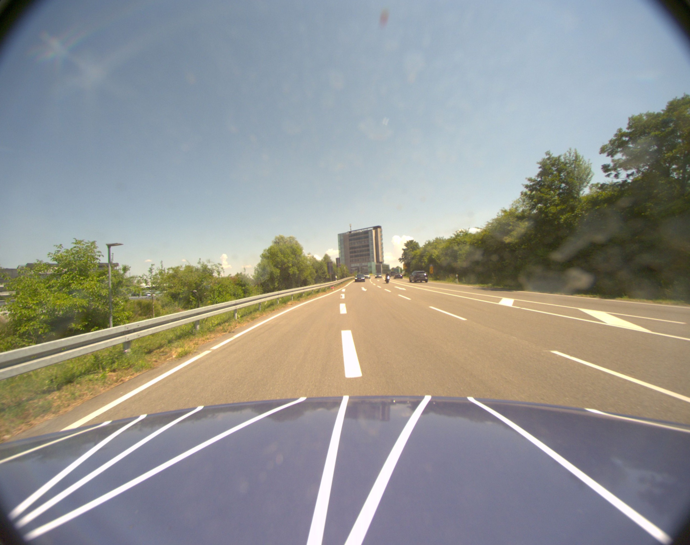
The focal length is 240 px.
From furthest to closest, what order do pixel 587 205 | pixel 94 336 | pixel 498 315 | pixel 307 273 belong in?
pixel 307 273 > pixel 587 205 > pixel 94 336 > pixel 498 315

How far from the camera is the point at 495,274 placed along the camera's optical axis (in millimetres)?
25983

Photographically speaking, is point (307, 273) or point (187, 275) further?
point (307, 273)

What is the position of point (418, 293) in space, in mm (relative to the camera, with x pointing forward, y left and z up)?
(18157, -5369, -1354)

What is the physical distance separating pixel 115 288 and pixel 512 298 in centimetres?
2028

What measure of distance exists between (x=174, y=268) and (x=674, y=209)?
30588mm

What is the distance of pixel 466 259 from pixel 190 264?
106ft

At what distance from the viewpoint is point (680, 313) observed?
8.27 metres

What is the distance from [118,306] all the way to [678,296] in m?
26.0

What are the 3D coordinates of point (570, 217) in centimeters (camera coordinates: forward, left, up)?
(1650, -1524, 393)

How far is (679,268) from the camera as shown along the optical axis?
12.0 metres

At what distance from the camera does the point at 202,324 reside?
6.58 m

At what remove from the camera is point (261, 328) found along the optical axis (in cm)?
770

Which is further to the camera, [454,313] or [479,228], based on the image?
[479,228]

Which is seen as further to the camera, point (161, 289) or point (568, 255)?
point (568, 255)

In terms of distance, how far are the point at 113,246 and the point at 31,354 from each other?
4993 millimetres

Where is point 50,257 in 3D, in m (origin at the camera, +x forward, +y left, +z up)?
(10.50, 12.82, 0.75)

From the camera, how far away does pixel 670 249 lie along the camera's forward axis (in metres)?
12.6

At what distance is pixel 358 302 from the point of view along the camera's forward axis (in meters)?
13.5

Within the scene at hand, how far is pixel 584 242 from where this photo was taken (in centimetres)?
1579

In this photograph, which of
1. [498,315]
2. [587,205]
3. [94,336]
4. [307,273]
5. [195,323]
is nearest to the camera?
[195,323]

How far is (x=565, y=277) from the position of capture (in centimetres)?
1759

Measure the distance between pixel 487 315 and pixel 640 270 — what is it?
12627mm
